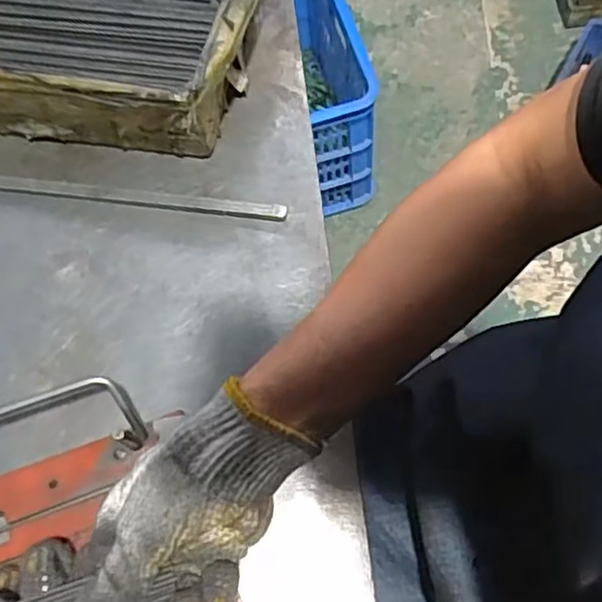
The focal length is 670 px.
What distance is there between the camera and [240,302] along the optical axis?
46.6 cm

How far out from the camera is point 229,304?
0.465m

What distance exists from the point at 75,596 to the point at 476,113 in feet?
3.970

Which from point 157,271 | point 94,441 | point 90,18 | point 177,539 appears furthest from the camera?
point 90,18

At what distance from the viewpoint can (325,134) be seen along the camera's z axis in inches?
41.79

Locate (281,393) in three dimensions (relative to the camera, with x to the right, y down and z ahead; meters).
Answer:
(-0.009, 0.047, 0.337)

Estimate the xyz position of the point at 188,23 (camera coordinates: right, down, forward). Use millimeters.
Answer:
(-83, -210, 523)

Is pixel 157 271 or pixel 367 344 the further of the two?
pixel 157 271

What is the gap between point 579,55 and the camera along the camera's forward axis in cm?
128.2

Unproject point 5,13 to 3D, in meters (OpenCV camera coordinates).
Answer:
(-0.224, -0.219, 0.541)

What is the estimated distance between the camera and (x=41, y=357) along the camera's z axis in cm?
45.8

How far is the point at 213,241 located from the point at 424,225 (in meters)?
0.190

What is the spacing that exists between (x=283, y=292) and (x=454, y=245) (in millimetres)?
162

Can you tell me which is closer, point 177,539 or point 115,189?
point 177,539

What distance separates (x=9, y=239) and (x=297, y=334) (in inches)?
10.08

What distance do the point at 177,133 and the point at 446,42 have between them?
1084 millimetres

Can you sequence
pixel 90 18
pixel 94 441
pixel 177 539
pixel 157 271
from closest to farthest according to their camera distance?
1. pixel 177 539
2. pixel 94 441
3. pixel 157 271
4. pixel 90 18

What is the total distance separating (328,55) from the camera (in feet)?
4.239

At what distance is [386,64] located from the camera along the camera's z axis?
139.7cm

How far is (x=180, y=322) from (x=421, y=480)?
21.5 cm

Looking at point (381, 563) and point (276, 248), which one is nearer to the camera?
point (276, 248)

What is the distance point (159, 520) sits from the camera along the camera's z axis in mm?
322

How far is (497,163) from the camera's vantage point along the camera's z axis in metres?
0.333
